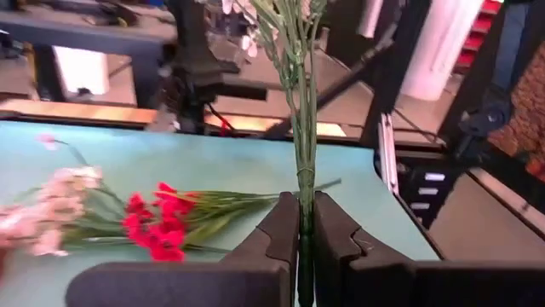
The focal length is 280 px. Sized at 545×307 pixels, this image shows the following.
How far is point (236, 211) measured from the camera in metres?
0.38

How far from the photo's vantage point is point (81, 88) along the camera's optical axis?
8.622ft

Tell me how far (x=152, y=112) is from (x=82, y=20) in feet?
1.17

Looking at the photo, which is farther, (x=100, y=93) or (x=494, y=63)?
(x=100, y=93)

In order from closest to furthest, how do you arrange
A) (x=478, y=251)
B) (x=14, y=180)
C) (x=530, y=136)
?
(x=14, y=180)
(x=478, y=251)
(x=530, y=136)

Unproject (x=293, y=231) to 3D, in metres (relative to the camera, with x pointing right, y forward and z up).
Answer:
(0.005, 0.073, -0.020)

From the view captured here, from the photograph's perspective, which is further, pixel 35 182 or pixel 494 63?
pixel 494 63

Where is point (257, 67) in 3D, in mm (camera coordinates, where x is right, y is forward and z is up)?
(-55, 883, 283)

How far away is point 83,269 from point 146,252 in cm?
6.0

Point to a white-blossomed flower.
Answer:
[300,128]

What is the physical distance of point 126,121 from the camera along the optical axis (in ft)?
1.80

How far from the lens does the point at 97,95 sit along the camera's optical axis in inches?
103.85

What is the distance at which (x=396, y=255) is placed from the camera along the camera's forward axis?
0.06 m

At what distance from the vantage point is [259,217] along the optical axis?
39.2cm

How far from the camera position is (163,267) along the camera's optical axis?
3.5 cm

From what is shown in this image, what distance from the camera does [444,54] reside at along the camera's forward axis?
378.3 centimetres

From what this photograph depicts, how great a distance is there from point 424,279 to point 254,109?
2.605 ft

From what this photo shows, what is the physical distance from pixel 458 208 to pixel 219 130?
7.024 feet
